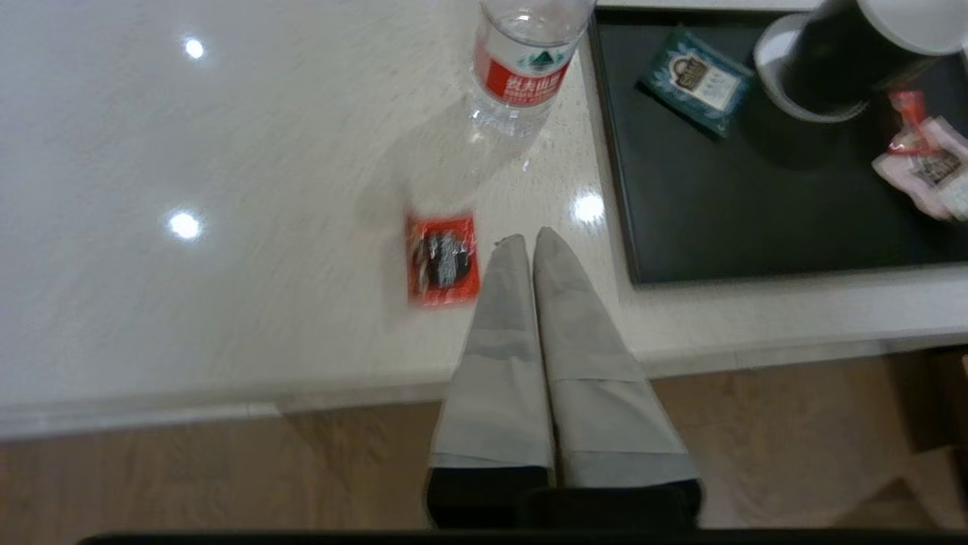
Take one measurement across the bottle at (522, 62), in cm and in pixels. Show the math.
Physical span ≈ 6.0 cm
Opposite edges: (474, 56), (566, 69)
Span in pixels = √((566 − 474)² + (69 − 56)²) = 93 px
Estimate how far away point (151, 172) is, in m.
0.354
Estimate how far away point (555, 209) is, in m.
0.387
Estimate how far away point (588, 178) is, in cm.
39.8
